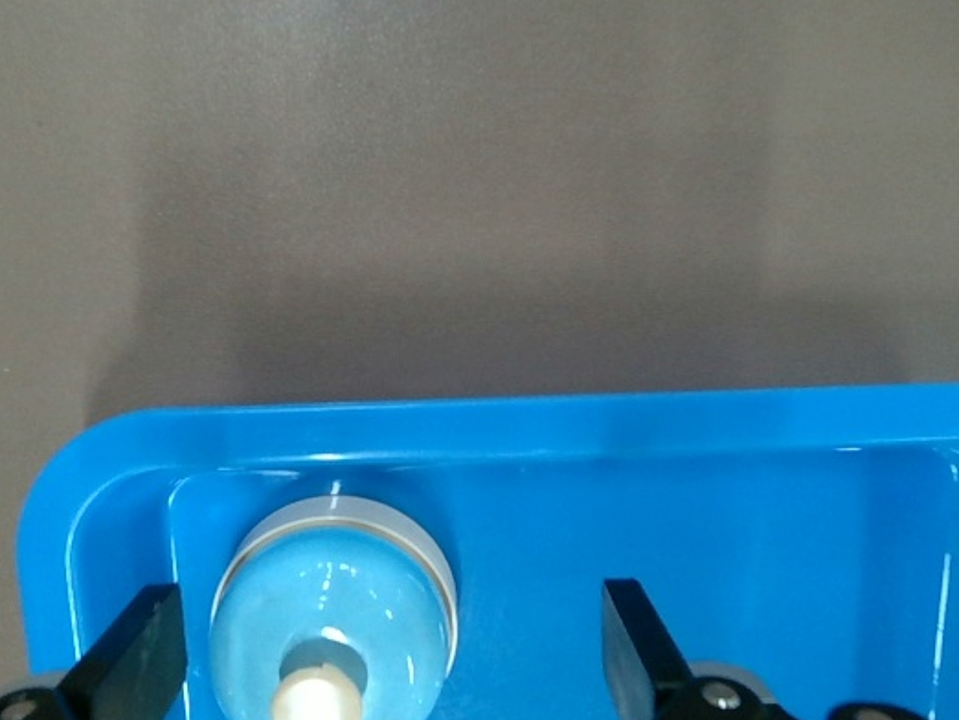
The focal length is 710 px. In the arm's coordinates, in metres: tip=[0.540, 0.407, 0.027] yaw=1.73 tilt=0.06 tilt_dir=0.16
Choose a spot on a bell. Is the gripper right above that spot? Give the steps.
Bell: pixel (331, 629)
Where the gripper would land: (392, 594)
Gap right in the picture ≈ -0.013 m
Gap up in the picture ≈ -0.004 m
Picture right, in the arm's axes = (cos(yaw), sin(yaw)) = (cos(1.73), sin(1.73)) = (-0.159, 0.987)
Picture up, in the arm's axes = (-sin(yaw), cos(yaw)) = (-0.987, -0.159)
Move = gap right × picture right + gap up × picture up = -0.013 × (-0.159, 0.987) + (-0.004) × (-0.987, -0.159) = (0.006, -0.012) m
New position = tip + move = (0.540, 0.407) + (0.006, -0.012) = (0.546, 0.395) m
Length of the move = √(0.006² + (-0.012)²) = 0.013 m
Lined up (within 0.02 m)? 0.013 < 0.02, so yes
